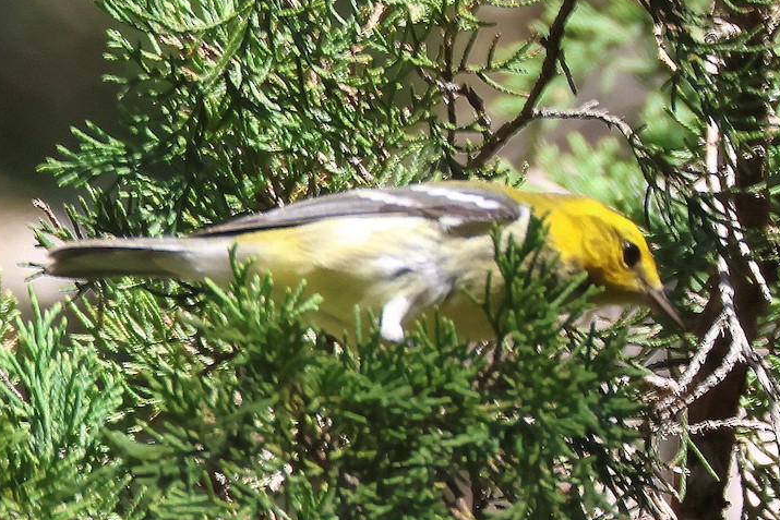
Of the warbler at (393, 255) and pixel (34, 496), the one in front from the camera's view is pixel (34, 496).
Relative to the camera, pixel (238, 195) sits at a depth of thirty-seven centimetres.
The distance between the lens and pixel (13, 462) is twenty-nine centimetres.
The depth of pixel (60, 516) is twenty-eight centimetres.
